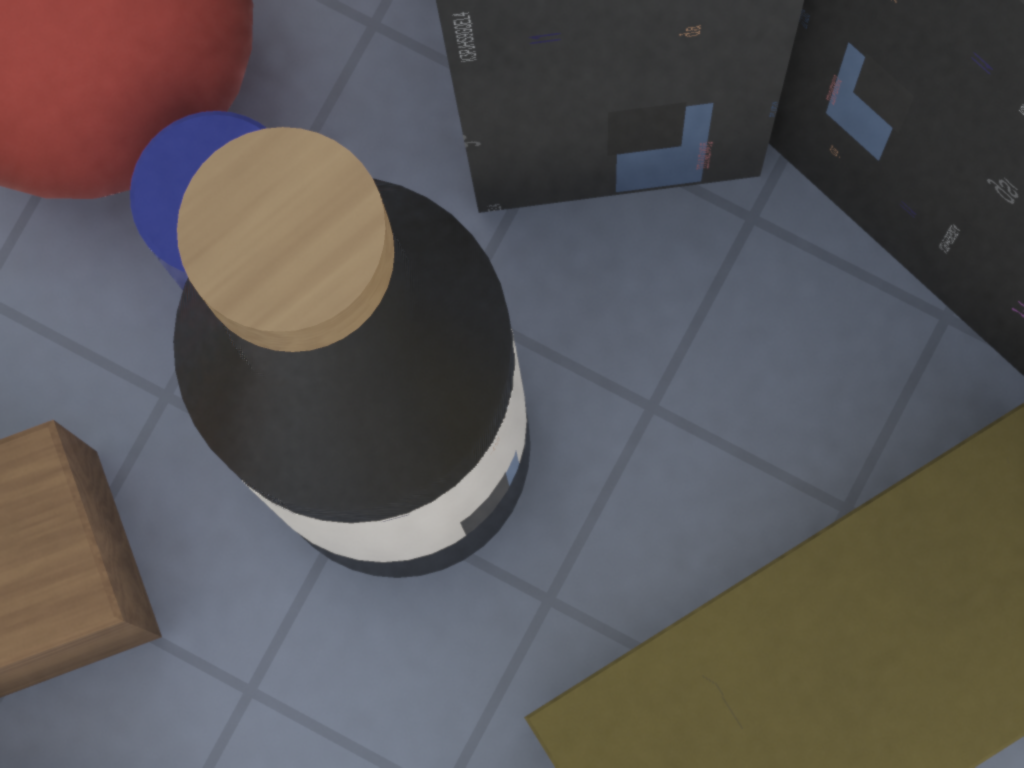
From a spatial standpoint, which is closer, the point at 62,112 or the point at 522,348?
the point at 62,112

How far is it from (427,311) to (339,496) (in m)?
0.04

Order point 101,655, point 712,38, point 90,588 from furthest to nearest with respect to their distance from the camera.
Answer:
point 101,655
point 90,588
point 712,38

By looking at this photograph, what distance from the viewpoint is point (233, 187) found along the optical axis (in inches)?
15.46

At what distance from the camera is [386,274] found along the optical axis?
402 mm

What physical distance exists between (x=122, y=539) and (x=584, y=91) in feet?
0.51

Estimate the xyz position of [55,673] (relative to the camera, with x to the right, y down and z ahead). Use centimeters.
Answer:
(-10.1, 6.4, 60.6)

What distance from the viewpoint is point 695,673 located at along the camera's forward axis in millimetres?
569

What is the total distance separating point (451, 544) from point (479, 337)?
116 millimetres

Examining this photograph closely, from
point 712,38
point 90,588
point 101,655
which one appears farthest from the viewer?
point 101,655

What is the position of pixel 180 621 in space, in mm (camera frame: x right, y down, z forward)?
(-75, 54, 615)

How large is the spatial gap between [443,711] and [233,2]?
0.16m

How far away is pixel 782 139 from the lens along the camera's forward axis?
24.18 inches

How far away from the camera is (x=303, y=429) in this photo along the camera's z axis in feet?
1.49

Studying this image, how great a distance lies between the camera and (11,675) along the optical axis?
1.908 ft

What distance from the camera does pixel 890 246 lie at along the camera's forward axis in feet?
2.02

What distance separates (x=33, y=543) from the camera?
1.854 ft

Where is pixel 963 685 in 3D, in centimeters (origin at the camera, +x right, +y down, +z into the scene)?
(9.4, 6.3, 56.6)

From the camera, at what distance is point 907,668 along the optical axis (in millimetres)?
567

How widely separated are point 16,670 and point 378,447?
15.1 centimetres

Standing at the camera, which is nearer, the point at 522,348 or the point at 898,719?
the point at 898,719

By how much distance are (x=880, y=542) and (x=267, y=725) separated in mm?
144
